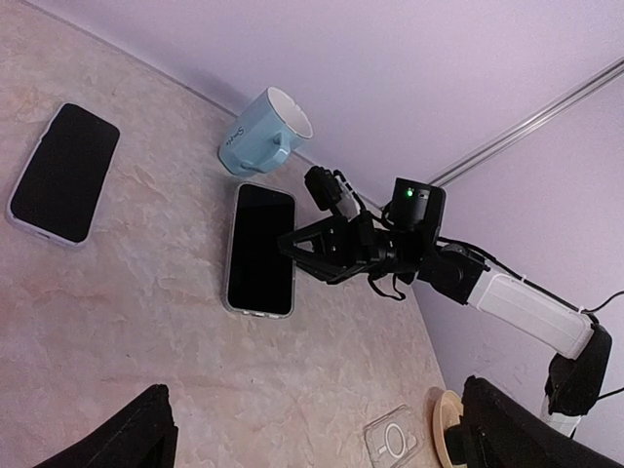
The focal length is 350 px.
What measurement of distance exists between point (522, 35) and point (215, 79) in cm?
59.2

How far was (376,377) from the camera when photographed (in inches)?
18.96

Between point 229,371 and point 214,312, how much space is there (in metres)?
0.06

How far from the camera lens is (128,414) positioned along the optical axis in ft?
0.23

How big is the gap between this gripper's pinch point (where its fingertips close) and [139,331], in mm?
207

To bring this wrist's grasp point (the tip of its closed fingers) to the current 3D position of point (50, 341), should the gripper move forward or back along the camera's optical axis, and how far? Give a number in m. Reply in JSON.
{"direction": "forward", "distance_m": 0.086}

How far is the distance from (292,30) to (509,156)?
2.162 feet

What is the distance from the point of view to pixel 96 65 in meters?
0.32

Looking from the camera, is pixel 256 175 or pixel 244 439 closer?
pixel 244 439

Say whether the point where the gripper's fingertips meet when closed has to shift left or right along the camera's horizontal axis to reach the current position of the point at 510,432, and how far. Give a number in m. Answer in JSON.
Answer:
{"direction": "right", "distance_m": 0.047}

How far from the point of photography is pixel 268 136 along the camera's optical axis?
1.297 feet

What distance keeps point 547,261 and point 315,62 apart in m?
0.66

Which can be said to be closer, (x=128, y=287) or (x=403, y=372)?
(x=128, y=287)

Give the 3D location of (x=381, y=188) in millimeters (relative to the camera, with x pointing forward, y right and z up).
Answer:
(886, 180, 120)

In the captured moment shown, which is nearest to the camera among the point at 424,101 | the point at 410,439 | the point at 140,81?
the point at 140,81

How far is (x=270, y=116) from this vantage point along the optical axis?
38.3 cm

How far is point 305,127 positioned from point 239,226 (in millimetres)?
165

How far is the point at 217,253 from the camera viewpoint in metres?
0.36

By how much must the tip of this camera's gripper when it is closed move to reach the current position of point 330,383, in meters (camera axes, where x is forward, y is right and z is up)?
(0.300, 0.019, -0.131)

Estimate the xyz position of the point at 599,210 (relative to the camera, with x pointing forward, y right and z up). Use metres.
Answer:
(0.615, 0.674, 0.058)

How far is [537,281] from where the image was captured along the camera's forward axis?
2.237 ft

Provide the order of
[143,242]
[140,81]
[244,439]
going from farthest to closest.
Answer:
[140,81] > [143,242] > [244,439]

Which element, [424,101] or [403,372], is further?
[424,101]

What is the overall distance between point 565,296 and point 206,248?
750 millimetres

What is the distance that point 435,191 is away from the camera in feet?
1.38

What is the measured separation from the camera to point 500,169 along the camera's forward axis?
2.647 ft

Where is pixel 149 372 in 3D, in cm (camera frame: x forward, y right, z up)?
(23.2, -12.6, -10.7)
